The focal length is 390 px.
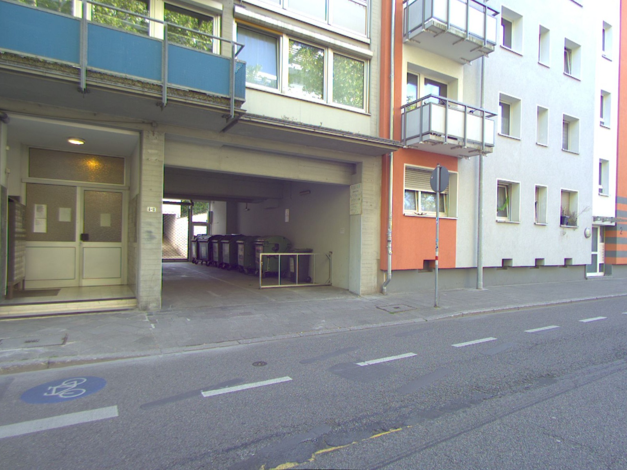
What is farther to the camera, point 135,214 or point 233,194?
point 233,194

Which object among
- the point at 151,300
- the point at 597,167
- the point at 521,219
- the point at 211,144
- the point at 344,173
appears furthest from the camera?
the point at 597,167

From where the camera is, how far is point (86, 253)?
921 cm

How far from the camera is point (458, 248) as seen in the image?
1167 cm

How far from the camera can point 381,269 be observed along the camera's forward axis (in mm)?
10349

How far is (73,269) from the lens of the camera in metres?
9.06

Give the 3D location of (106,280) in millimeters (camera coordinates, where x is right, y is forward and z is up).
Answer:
(-4998, 9354, -1058)

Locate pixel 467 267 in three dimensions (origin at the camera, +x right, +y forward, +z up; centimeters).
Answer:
(490, 1221, -100)

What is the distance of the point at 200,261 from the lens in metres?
18.9

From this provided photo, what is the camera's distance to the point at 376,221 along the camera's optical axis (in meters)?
10.3

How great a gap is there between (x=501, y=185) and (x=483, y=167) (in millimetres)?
1753

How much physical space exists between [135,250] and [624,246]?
1993 centimetres

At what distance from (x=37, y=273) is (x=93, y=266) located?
1074 mm

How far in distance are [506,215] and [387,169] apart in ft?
19.2

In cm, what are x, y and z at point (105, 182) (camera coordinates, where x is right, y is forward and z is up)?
(-500, 934, 121)

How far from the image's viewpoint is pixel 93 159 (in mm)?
9230

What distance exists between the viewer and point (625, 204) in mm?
17139

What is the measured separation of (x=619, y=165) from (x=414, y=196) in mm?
11996

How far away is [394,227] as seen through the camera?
10.4m

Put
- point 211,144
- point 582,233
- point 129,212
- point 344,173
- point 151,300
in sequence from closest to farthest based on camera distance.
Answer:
point 151,300
point 211,144
point 129,212
point 344,173
point 582,233

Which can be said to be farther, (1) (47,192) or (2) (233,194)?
(2) (233,194)

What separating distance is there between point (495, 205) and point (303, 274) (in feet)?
22.9
